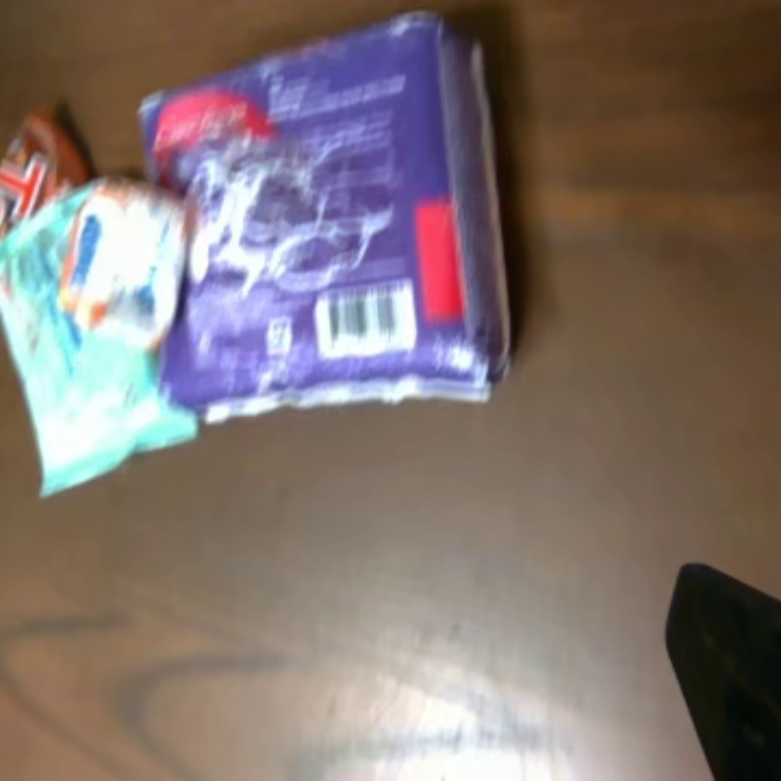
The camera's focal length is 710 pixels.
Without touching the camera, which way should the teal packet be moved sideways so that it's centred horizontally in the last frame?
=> right
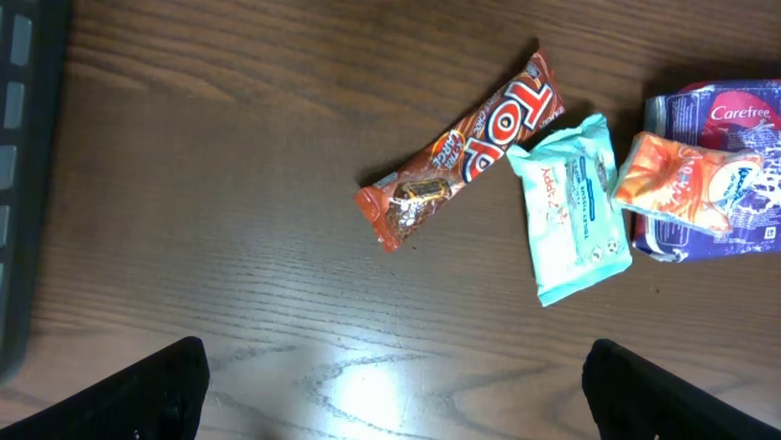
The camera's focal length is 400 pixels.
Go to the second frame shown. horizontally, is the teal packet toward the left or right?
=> right
